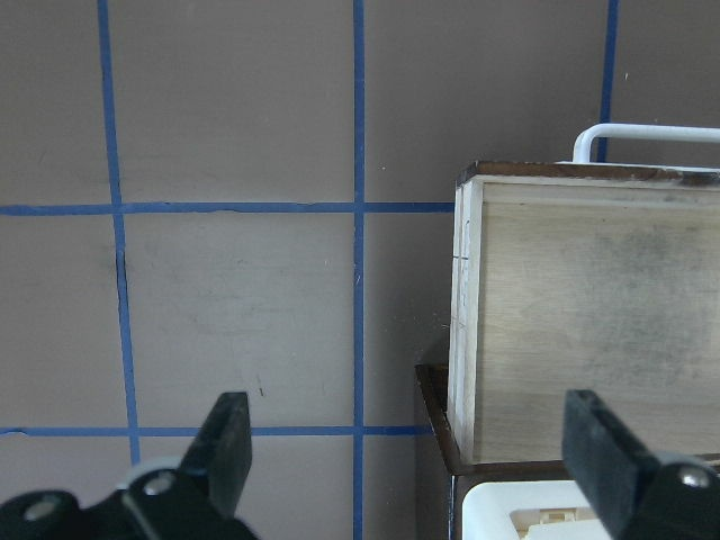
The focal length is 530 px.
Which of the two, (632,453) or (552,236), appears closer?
(632,453)

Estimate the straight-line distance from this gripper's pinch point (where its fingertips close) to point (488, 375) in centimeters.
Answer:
28.0

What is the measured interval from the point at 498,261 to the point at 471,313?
0.057 metres

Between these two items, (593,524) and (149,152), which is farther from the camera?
(149,152)

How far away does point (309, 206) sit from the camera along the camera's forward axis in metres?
0.522

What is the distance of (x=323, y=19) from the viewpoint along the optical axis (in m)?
0.495

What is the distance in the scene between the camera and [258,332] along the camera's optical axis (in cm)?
54.1

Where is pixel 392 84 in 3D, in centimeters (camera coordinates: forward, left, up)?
(50.6, -2.3, 17.7)

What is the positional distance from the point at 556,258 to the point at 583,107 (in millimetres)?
184

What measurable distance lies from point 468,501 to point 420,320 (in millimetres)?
232

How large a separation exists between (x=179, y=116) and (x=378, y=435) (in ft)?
1.252

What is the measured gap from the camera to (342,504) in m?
0.572

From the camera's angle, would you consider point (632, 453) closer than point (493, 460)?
Yes

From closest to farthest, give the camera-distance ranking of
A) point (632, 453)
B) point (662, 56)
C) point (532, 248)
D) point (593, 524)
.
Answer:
point (632, 453), point (593, 524), point (532, 248), point (662, 56)

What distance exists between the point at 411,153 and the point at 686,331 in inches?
11.24

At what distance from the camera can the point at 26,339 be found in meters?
0.537

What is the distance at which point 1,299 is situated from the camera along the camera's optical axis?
53.0 centimetres

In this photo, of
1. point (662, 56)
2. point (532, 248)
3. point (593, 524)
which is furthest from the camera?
point (662, 56)

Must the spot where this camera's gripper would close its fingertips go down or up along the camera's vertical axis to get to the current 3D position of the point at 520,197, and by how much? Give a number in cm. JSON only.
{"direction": "up", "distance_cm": 9.2}

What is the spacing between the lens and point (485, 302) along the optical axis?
420 mm

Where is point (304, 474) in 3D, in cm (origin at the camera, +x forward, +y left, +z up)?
(56.5, 6.9, -22.1)

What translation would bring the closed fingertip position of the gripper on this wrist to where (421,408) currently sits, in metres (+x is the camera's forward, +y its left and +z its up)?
(0.353, -0.040, -0.098)

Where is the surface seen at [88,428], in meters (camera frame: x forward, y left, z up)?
(0.553, 0.296, -0.168)

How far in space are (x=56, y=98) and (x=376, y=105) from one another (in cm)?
30.6

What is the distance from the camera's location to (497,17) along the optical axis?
1.632 feet

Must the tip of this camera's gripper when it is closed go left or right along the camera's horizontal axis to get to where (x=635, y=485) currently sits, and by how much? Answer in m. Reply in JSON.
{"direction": "right", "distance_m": 0.042}

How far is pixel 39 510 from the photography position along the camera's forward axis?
0.297 feet
